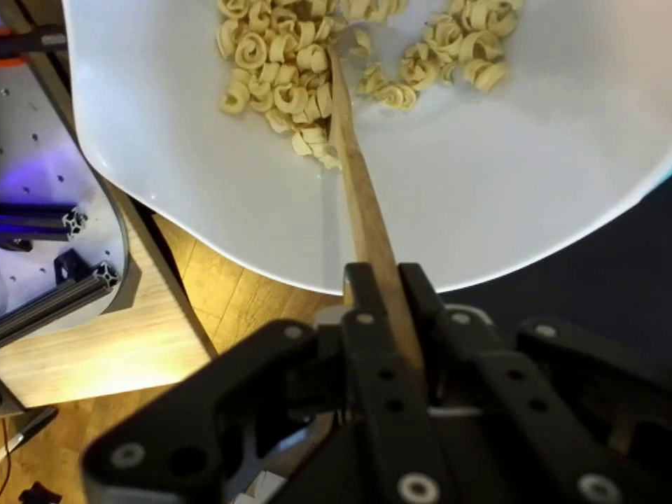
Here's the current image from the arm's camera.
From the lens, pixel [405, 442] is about 0.079 meters away.
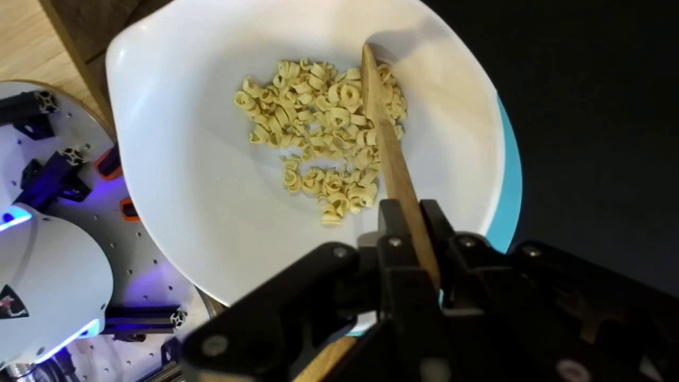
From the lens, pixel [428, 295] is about 0.094 meters away.
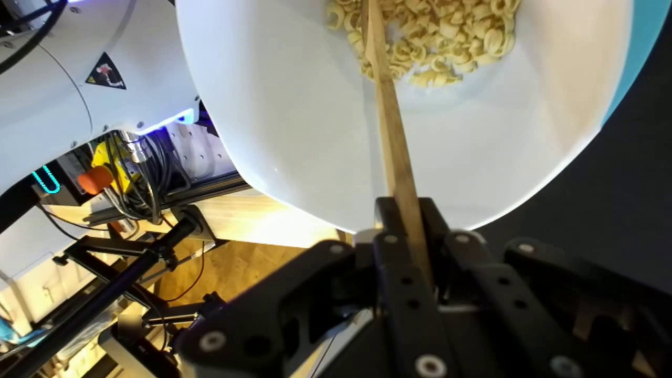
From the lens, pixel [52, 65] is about 0.337 meters away.
